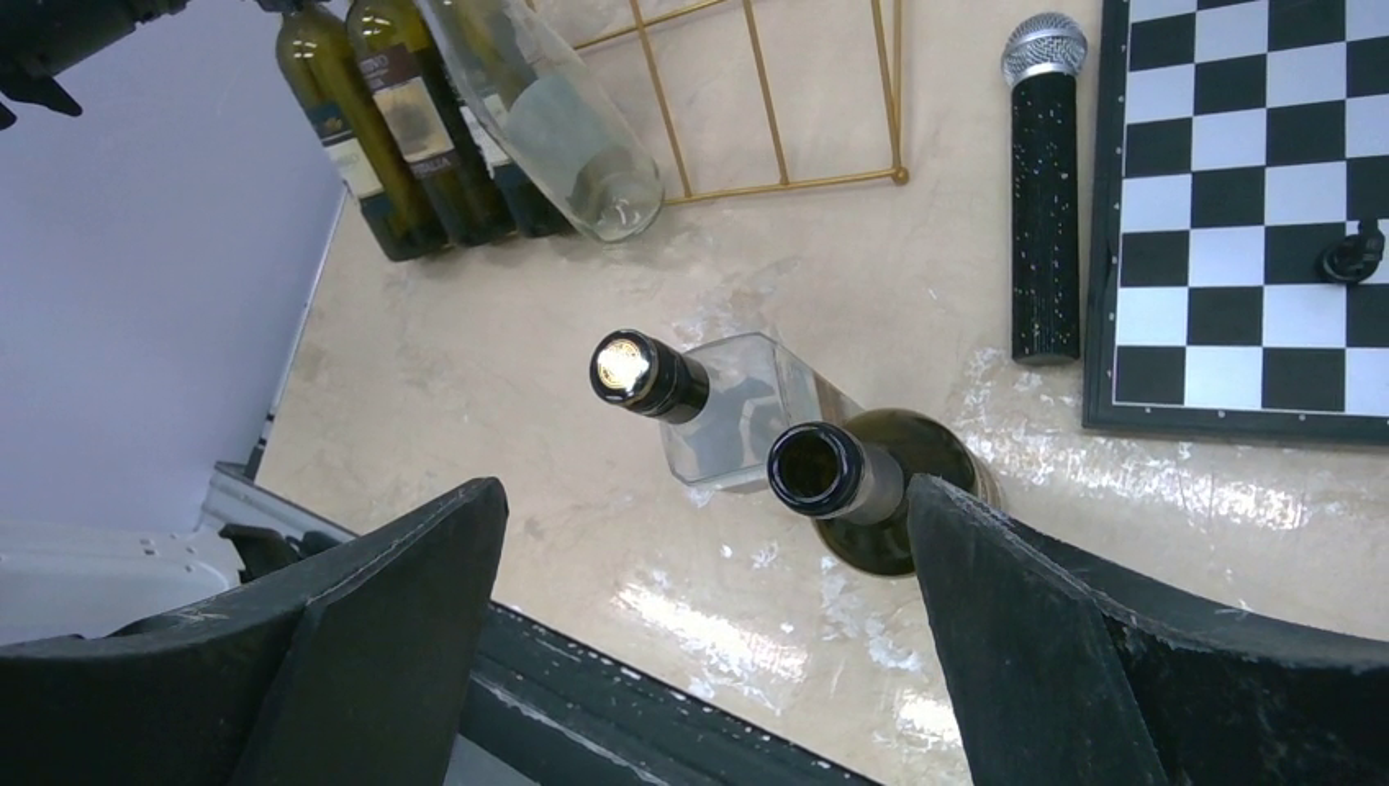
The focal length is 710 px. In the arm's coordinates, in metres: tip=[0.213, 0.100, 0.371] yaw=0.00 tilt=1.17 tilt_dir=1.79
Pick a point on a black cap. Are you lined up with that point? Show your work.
Black cap: pixel (649, 380)
Going straight down, the gripper lands at: (888, 576)
Error right in the picture ≈ -0.060 m
Error up in the picture ≈ 0.066 m
Picture right, in the arm's axes = (cos(yaw), sin(yaw)) = (cos(0.00), sin(0.00)) = (1.000, 0.000)
Picture up, in the arm's axes = (-sin(yaw), cos(yaw)) = (0.000, 1.000)
Move = error right × picture right + error up × picture up = -0.060 × (1.000, 0.000) + 0.066 × (0.000, 1.000) = (-0.060, 0.066) m
Goal = tip + move = (0.213, 0.100) + (-0.060, 0.066) = (0.153, 0.166) m
Distance to move = √((-0.060)² + 0.066²) = 0.089 m
Lined up (within 0.02 m)? 0.089 ≥ 0.02, so no
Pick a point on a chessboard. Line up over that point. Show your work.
Chessboard: pixel (1237, 347)
Going straight down, the gripper lands at: (888, 576)
Error right in the picture ≈ 0.171 m
Error up in the picture ≈ 0.127 m
Picture right, in the arm's axes = (cos(yaw), sin(yaw)) = (cos(0.00), sin(0.00)) = (1.000, 0.000)
Picture up, in the arm's axes = (-sin(yaw), cos(yaw)) = (0.000, 1.000)
Move = error right × picture right + error up × picture up = 0.171 × (1.000, 0.000) + 0.127 × (0.000, 1.000) = (0.171, 0.127) m
Goal = tip + move = (0.213, 0.100) + (0.171, 0.127) = (0.384, 0.227) m
Distance to move = √(0.171² + 0.127²) = 0.213 m
Already lined up (within 0.02 m)? 0.213 ≥ 0.02, so no
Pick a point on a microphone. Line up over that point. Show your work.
Microphone: pixel (1044, 53)
Going straight down, the gripper lands at: (888, 576)
Error right in the picture ≈ 0.099 m
Error up in the picture ≈ 0.326 m
Picture right, in the arm's axes = (cos(yaw), sin(yaw)) = (cos(0.00), sin(0.00)) = (1.000, 0.000)
Picture up, in the arm's axes = (-sin(yaw), cos(yaw)) = (0.000, 1.000)
Move = error right × picture right + error up × picture up = 0.099 × (1.000, 0.000) + 0.326 × (0.000, 1.000) = (0.099, 0.326) m
Goal = tip + move = (0.213, 0.100) + (0.099, 0.326) = (0.312, 0.426) m
Distance to move = √(0.099² + 0.326²) = 0.341 m
Already lined up (within 0.02 m)? 0.341 ≥ 0.02, so no
